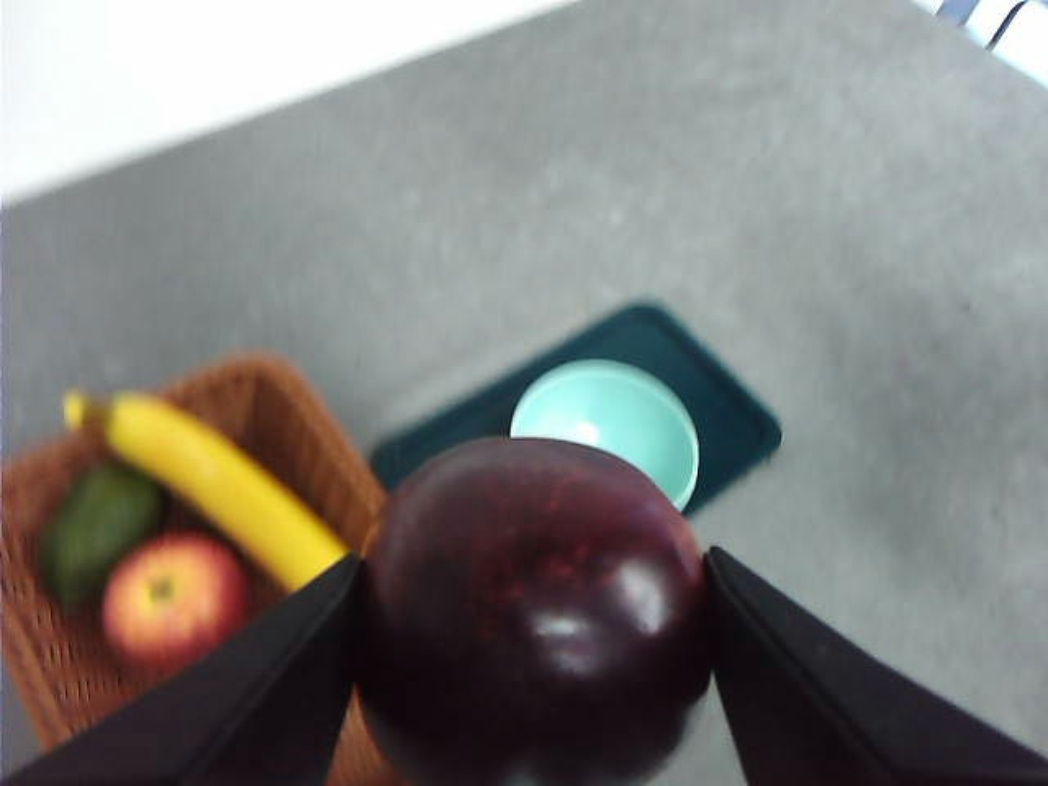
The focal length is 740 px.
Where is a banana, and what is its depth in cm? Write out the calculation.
Position in the image: (221, 482)
Edges: (185, 501), (232, 440)
Apparent size = √((232 − 185)² + (501 − 440)²) = 77 px
Real size ≈ 4.5 cm
Distance = focal length × real size ÷ apparent size = 740 × 4.5 ÷ 77 = 43.2 cm
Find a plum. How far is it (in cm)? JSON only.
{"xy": [533, 614], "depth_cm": 10.0}
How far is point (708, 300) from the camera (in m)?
0.61
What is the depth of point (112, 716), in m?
0.08
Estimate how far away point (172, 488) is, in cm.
41.9
